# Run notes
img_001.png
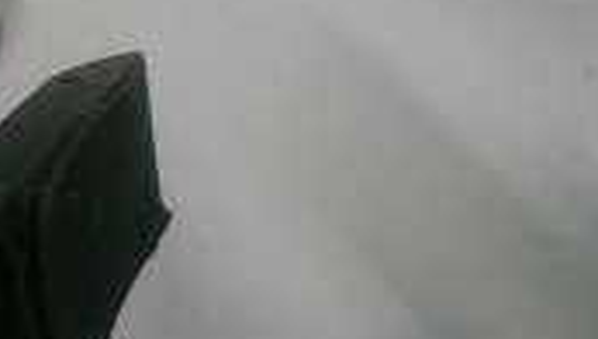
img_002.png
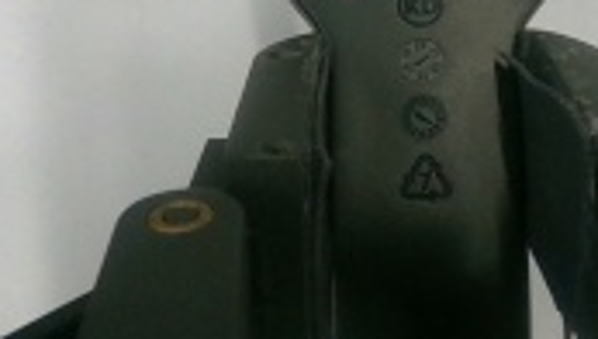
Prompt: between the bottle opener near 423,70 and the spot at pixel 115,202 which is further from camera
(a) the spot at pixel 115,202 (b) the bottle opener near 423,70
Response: a

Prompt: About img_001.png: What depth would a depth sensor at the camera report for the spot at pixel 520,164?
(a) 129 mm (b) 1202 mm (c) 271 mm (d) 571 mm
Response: a

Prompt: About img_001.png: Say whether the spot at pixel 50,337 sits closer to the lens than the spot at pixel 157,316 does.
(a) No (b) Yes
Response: b

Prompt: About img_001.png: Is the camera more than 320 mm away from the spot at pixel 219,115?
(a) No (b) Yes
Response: a

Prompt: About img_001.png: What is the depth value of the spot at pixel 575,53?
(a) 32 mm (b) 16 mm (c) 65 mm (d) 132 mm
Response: d

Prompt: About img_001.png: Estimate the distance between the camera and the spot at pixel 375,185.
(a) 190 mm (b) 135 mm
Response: b

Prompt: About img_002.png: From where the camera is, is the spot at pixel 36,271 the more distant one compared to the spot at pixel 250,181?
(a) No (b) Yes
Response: b

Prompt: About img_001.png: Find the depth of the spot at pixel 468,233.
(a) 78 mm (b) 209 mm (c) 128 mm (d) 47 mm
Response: c

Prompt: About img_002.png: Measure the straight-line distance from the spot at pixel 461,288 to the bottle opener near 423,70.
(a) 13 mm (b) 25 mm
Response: b

